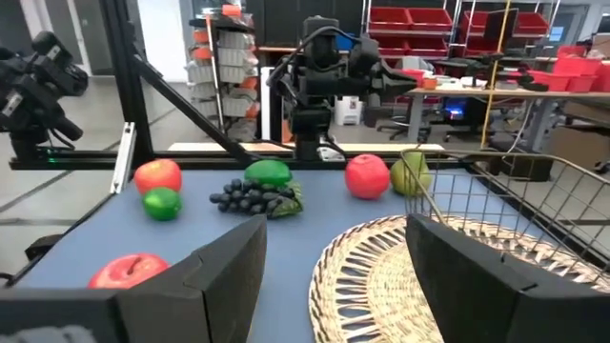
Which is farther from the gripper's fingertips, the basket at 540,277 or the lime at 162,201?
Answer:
The lime.
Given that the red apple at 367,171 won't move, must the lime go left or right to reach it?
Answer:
Right.
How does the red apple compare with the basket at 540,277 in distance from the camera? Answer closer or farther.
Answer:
Farther.
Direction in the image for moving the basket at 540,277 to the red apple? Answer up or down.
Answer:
Up.
